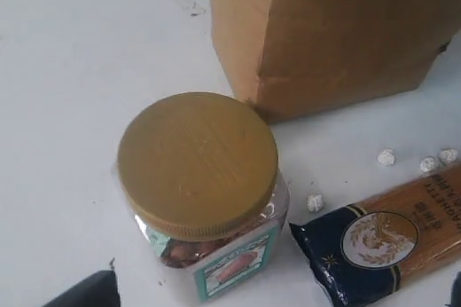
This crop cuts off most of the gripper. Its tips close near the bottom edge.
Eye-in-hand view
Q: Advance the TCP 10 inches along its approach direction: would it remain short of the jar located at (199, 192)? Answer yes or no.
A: No.
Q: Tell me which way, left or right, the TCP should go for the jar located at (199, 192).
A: Left.
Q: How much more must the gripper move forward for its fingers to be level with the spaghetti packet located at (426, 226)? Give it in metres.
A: Roughly 0.26 metres.
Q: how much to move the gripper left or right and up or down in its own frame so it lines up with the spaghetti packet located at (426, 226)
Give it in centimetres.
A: 13 centimetres right; 11 centimetres down.
